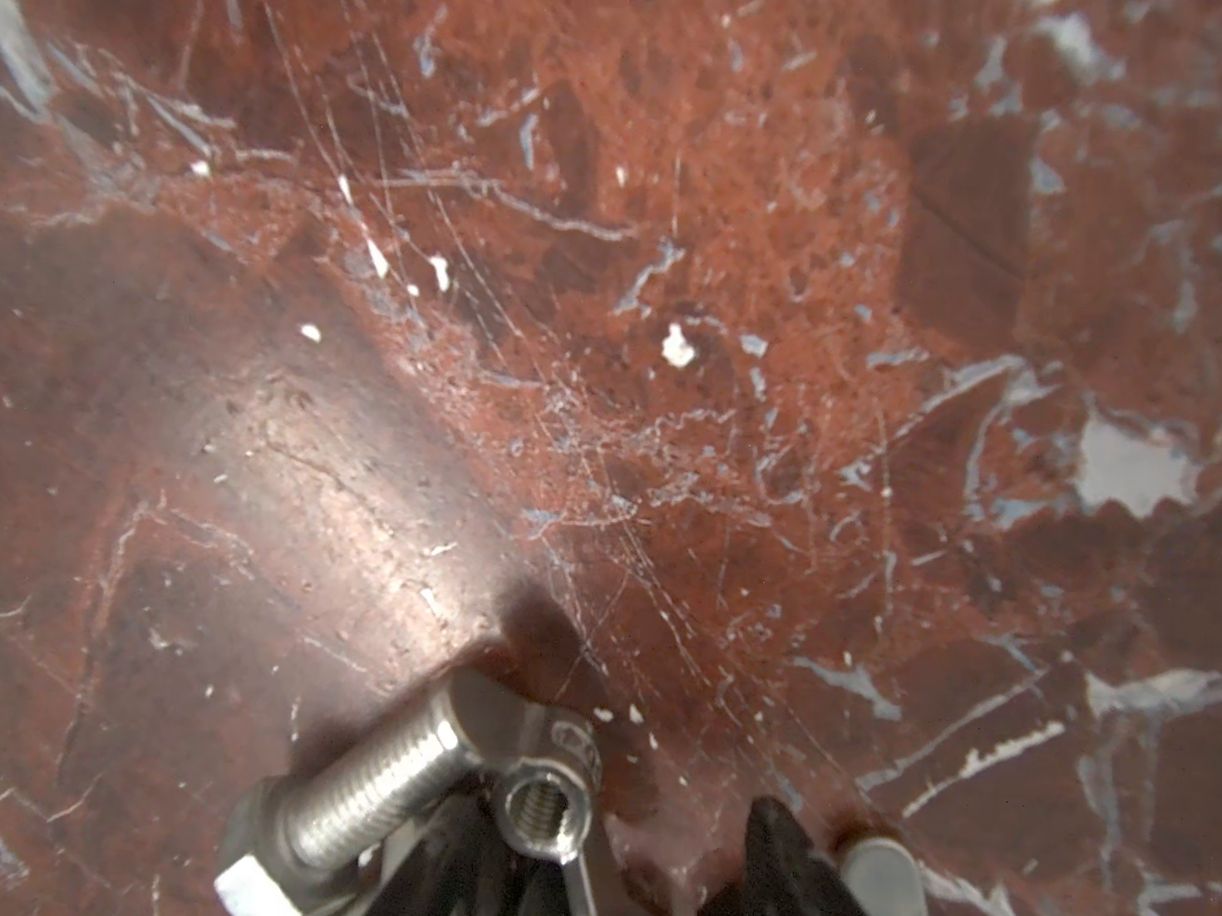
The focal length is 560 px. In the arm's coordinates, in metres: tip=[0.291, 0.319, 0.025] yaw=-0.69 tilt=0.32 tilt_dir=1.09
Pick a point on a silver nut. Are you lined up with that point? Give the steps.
Silver nut: pixel (273, 895)
Going straight down, the gripper lands at: (616, 765)
Error right in the image ≈ -0.056 m
Error up in the image ≈ -0.011 m
Image right, in the arm's axes = (cos(yaw), sin(yaw)) = (cos(-0.69), sin(-0.69)) = (0.771, -0.637)
Image up, in the arm's axes = (-sin(yaw), cos(yaw)) = (0.637, 0.771)
Move = error right × image right + error up × image up = -0.056 × (0.771, -0.637) + (-0.011) × (0.637, 0.771) = (-0.050, 0.027) m
Target = tip + move = (0.291, 0.319) + (-0.050, 0.027) = (0.241, 0.346) m
Distance to move = √((-0.050)² + 0.027²) = 0.057 m
Lined up (within 0.02 m)? 0.057 ≥ 0.02, so no
